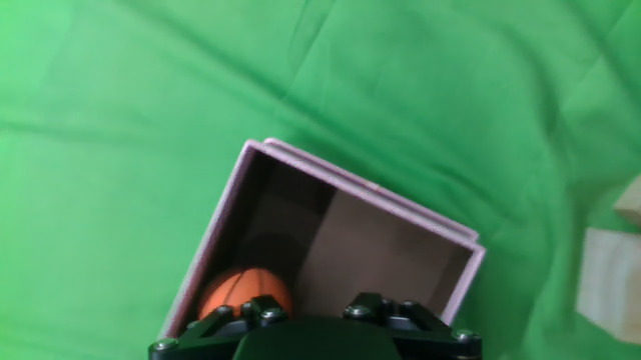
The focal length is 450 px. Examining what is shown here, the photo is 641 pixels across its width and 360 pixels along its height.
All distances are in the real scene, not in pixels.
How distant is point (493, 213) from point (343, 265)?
11.2cm

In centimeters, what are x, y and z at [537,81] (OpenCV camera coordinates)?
(14.8, -6.6, 31.5)

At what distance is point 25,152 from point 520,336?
39.3cm

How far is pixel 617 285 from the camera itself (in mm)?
264

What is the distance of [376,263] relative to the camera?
0.322 metres

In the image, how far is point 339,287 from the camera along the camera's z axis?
0.325 metres

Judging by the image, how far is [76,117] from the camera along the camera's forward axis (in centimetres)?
35.2

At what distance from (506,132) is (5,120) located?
381 mm

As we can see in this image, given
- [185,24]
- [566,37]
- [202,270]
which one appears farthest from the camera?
[185,24]

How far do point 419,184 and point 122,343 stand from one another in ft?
0.836

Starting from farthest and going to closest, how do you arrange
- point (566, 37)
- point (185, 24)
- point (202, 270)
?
1. point (185, 24)
2. point (566, 37)
3. point (202, 270)

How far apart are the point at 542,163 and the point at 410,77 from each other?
109 mm

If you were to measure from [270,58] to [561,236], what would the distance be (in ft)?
0.785

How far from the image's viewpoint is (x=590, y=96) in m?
0.311

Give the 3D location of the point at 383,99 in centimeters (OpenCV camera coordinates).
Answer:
(4.3, -5.5, 32.7)

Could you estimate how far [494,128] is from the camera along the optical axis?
1.044 feet

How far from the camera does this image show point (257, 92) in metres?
0.337

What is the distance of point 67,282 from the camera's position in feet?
1.158

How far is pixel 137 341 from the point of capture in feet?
1.138

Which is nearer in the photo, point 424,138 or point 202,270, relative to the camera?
point 202,270

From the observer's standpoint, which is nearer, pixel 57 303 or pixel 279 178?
pixel 279 178

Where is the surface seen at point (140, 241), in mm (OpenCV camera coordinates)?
(-140, 50, 347)

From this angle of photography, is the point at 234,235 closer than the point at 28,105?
Yes
